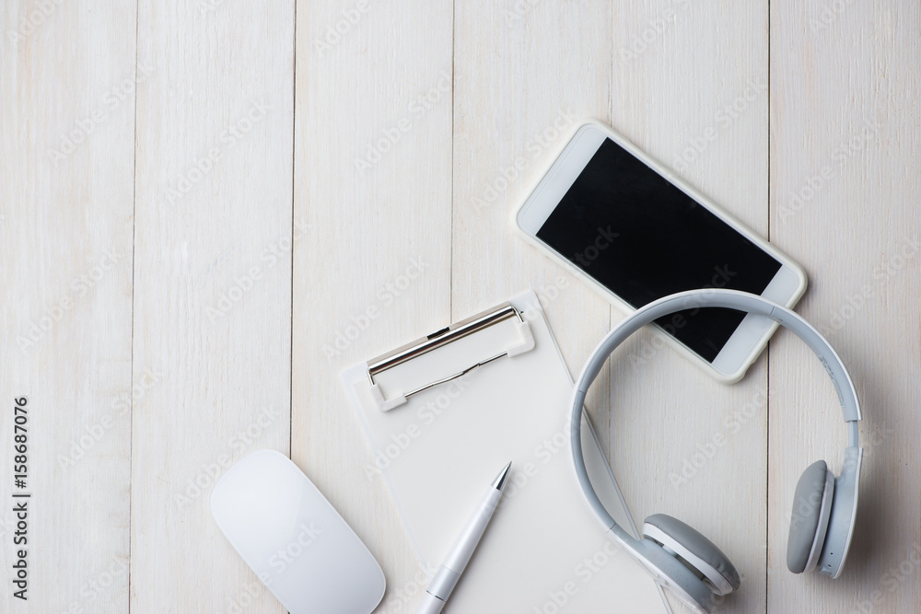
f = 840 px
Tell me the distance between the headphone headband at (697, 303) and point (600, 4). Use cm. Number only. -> 17.1
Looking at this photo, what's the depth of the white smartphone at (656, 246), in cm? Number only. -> 43.1
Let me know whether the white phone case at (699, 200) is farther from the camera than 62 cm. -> No.
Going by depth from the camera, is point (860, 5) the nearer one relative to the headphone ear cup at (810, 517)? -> No.
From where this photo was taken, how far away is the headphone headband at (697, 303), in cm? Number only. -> 39.6
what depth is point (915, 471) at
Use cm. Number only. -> 42.9
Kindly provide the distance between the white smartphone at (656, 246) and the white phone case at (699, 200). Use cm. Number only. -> 3.4
